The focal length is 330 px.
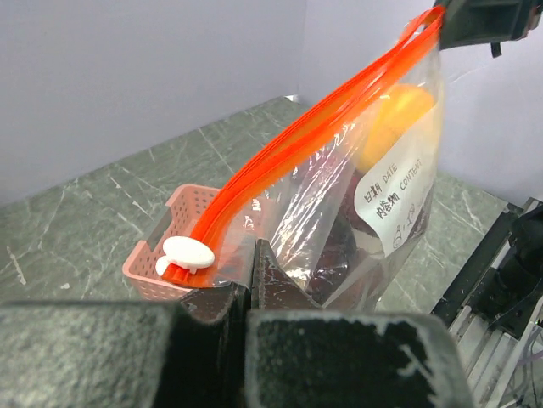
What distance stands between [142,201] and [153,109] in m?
0.240

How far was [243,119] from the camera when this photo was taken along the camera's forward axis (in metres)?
0.958

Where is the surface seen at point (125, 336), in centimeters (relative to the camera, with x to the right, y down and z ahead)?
(-1.4, 1.3, 3.2)

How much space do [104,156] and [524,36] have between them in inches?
30.25

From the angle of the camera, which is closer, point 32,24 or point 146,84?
point 32,24

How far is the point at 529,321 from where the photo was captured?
0.507 metres

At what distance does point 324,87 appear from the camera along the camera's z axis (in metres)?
1.015

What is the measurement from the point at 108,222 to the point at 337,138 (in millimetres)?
581

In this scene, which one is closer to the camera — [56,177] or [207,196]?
[207,196]

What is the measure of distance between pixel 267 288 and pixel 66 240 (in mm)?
631

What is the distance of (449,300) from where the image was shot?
54.6 centimetres

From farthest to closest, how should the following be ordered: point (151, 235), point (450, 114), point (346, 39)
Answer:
point (346, 39), point (450, 114), point (151, 235)

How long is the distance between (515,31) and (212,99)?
0.755 m

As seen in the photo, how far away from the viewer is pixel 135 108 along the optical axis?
749 millimetres

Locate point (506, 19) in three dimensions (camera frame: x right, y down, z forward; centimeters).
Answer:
(16.6, -13.1, 23.2)

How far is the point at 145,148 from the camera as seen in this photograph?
824 millimetres

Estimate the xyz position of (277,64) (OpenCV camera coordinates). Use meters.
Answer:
(0.021, -0.423, 0.988)

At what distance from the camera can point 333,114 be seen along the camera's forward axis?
0.168m

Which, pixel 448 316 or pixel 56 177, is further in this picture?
pixel 56 177

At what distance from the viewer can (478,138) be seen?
2.498 feet

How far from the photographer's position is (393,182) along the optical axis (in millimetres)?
182

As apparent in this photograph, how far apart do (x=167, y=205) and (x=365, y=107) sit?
17.50 inches

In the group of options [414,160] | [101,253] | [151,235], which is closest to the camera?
[414,160]
